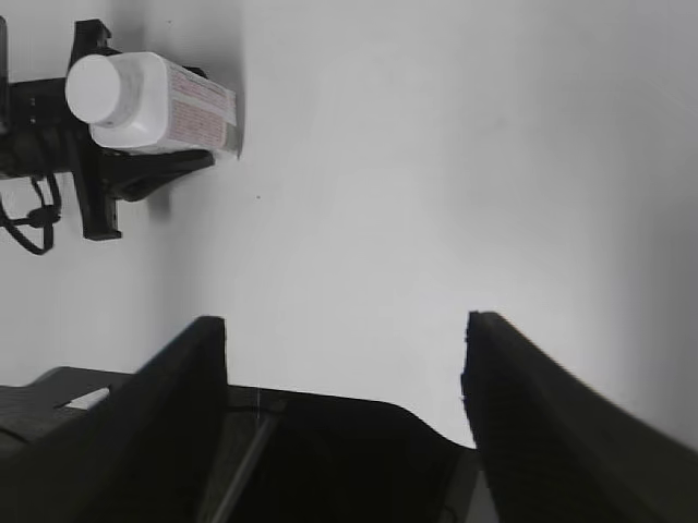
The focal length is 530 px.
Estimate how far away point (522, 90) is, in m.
0.35
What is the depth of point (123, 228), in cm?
46.3
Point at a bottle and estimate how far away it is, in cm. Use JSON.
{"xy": [165, 104], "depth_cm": 32.1}
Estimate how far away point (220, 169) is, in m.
0.43
